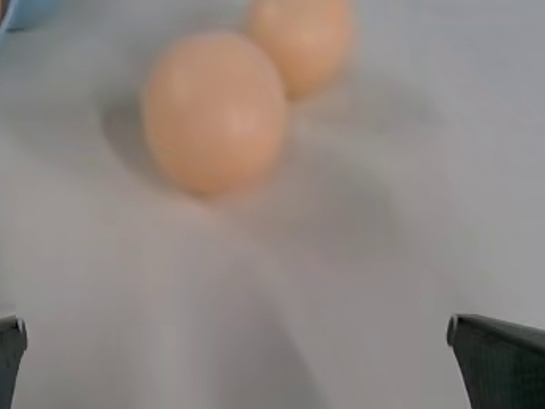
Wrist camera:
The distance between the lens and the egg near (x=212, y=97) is 170 millimetres.
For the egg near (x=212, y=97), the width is 42 millimetres.
